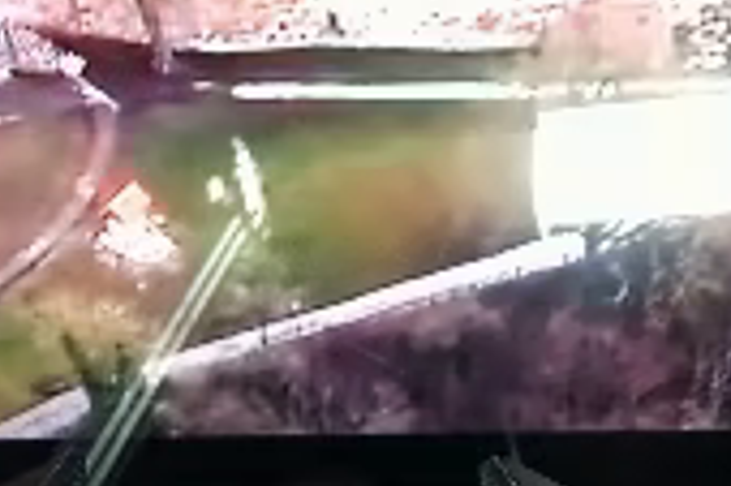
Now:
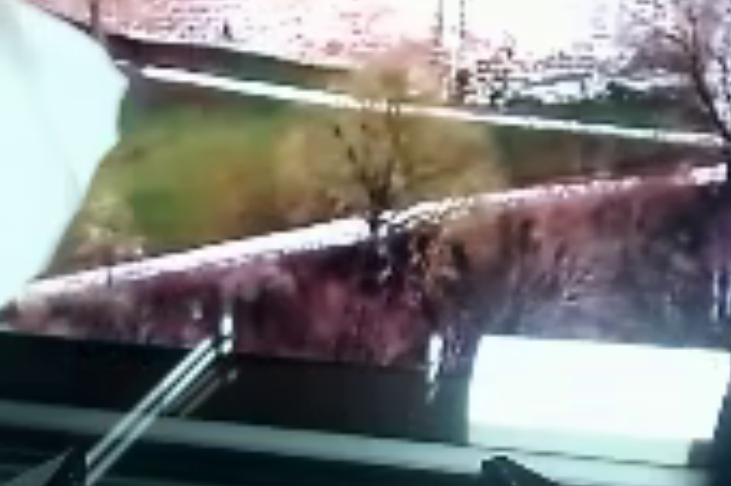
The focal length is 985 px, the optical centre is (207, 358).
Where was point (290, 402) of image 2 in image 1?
[256, 479]
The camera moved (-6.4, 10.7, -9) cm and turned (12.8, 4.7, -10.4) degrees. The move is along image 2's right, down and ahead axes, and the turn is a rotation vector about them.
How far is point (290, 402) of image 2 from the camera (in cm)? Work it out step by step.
In image 1: (256, 479)
Lens distortion: small
With the camera's turn undone = (256, 479) rotated by (-12.8, -4.7, 10.4) degrees = (131, 711)
Shift in y = 711 − 402 = 309 px
Pixels from centre = 711 − 358 = 353 px
Depth = (focal length × move down − pixels from centre × move ahead) / shift = (985 × 10.7 − 353 × (-9)) / 309 = (10539.5 − (-3177)) / 309 = 13716.5 / 309 = 44.4 cm
